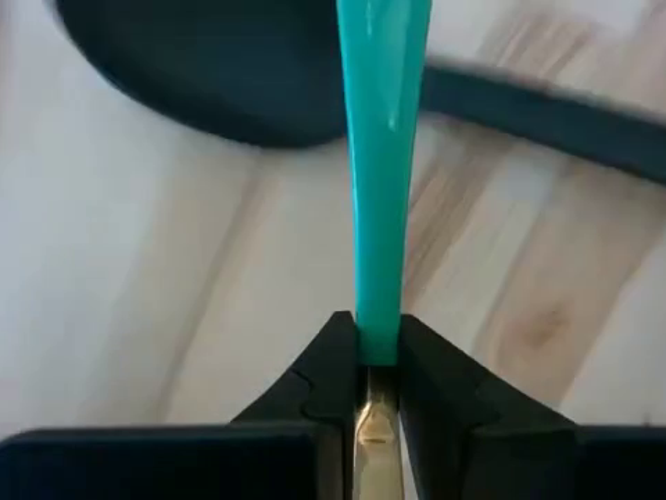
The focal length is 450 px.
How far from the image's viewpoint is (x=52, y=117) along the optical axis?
167 millimetres

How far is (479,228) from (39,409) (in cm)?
19.1

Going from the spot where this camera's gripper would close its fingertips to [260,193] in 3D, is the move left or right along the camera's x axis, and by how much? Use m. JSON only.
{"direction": "left", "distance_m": 0.037}

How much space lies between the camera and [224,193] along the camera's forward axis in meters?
0.17

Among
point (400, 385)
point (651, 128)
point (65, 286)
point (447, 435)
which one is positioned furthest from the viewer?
point (65, 286)

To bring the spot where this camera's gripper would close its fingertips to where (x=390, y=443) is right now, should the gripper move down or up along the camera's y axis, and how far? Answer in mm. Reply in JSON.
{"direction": "down", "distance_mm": 22}

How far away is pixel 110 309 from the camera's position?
0.18 meters

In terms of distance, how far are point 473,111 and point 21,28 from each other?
0.17 metres

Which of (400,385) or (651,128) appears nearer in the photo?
(400,385)

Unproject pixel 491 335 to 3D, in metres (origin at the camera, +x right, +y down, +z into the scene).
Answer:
(0.061, 0.033, 0.171)

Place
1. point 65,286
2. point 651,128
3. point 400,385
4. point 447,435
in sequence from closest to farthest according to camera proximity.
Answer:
point 447,435, point 400,385, point 651,128, point 65,286

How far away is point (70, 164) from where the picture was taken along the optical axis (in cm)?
16.9

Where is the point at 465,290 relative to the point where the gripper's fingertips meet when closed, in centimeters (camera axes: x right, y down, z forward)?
(4.0, -0.5, 6.0)

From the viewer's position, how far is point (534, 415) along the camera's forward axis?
0.197ft

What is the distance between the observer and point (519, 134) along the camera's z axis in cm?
15.8

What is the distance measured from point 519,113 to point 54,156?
0.560ft

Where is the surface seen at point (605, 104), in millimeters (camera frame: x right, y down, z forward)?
(96, -51, 157)

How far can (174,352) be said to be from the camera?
0.583 ft

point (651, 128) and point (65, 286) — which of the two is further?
point (65, 286)

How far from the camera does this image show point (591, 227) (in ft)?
0.54

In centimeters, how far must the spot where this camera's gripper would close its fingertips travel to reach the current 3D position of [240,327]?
8.1

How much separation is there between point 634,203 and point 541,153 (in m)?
0.04

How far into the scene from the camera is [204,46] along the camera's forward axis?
160 mm

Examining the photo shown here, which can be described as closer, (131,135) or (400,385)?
(400,385)

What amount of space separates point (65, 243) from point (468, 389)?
0.17 metres

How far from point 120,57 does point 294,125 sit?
2.68 inches

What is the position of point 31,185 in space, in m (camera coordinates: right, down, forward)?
(-0.115, -0.025, 0.171)
